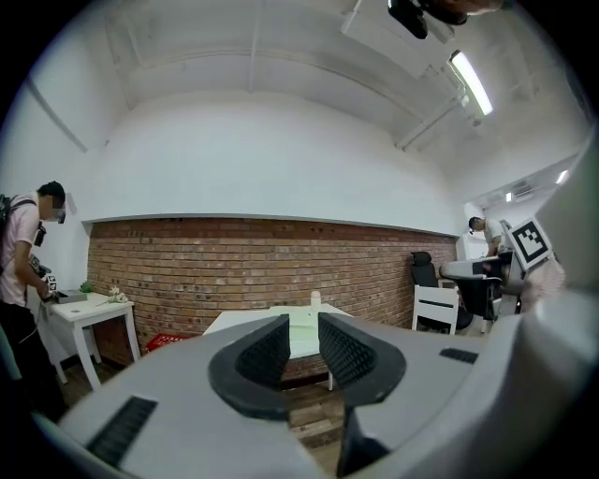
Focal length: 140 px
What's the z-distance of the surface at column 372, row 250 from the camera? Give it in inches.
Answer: 51.7 inches from the camera.
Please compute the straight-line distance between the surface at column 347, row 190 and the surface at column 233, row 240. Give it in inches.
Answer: Approximately 41.1 inches.
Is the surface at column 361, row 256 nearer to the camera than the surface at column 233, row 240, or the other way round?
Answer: The surface at column 233, row 240, by the look of it.
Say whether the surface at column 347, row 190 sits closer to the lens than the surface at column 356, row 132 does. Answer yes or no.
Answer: Yes
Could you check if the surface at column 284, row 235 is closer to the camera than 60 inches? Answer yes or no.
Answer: Yes
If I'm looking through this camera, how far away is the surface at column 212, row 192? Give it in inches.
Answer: That's 34.3 inches.
